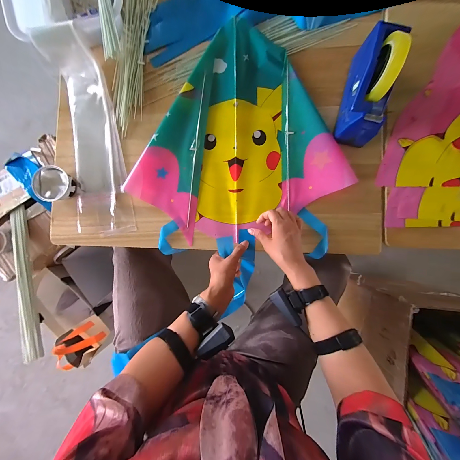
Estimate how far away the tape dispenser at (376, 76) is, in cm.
42.7
